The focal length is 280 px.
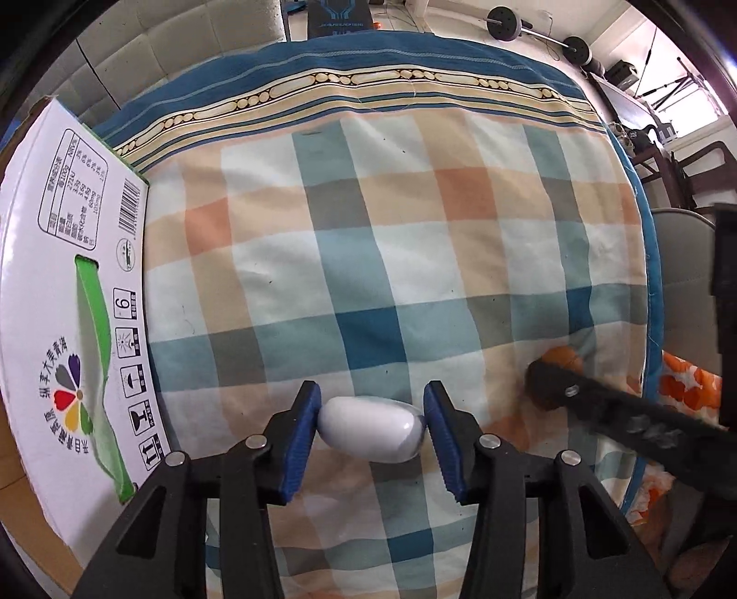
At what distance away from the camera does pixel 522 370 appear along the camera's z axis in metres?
0.154

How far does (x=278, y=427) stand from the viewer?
8.3 cm

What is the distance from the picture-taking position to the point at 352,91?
0.135 metres

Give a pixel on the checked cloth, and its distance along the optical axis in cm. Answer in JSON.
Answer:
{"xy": [369, 258], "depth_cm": 14.4}

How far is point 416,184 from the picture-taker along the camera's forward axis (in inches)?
5.68

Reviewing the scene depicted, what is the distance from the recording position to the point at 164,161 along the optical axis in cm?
13.0

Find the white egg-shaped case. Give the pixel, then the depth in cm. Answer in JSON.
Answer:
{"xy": [371, 430], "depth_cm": 10.1}

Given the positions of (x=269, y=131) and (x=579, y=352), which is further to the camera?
(x=579, y=352)

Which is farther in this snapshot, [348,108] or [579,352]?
[579,352]

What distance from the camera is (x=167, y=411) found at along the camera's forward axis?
0.133m

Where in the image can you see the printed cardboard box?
(69, 286)

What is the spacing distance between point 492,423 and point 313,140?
19.9 centimetres

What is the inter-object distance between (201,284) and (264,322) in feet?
0.145

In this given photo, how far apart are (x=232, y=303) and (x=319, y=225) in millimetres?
62

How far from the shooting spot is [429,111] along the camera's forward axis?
0.139m

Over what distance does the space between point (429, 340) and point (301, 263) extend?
78 mm

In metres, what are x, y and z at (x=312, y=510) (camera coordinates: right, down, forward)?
(-0.036, 0.121, 0.139)

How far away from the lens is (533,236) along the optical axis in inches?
5.90

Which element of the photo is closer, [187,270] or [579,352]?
[187,270]

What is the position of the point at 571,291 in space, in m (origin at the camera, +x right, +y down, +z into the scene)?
(0.136, -0.014, 0.154)
